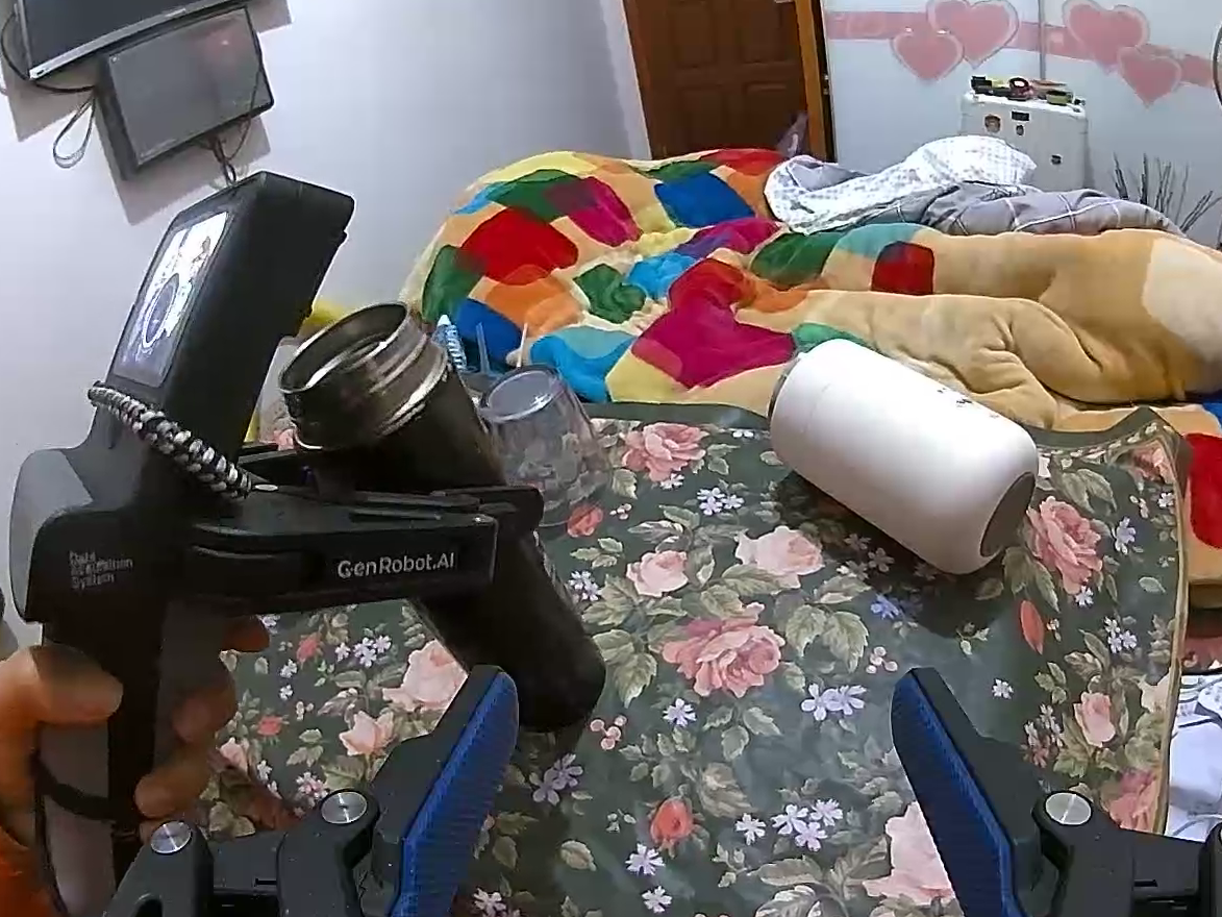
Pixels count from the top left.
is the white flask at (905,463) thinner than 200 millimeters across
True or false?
True.
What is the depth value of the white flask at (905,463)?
291 millimeters.
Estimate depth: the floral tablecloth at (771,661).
309 millimeters.
